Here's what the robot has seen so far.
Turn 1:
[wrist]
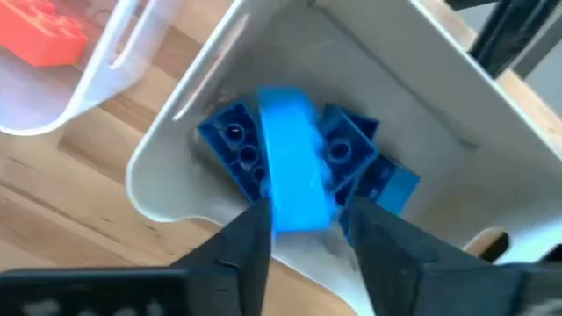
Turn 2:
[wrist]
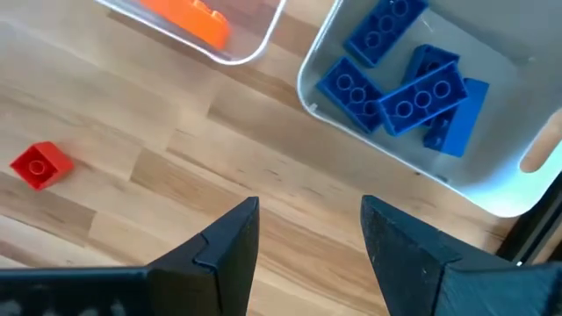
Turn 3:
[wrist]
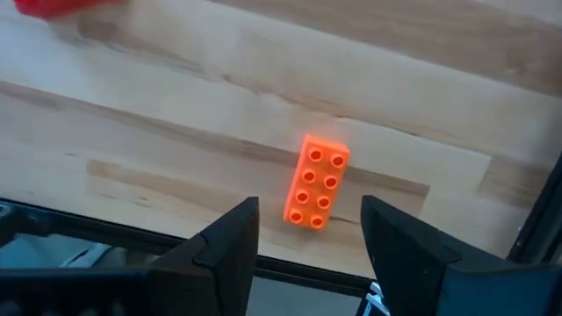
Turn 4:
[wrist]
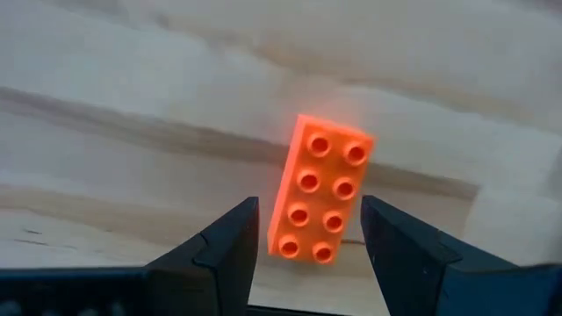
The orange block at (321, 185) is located 1.8 centimetres from the end effector's fingertips.
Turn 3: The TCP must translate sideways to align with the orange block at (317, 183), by 1.2 centimetres right.
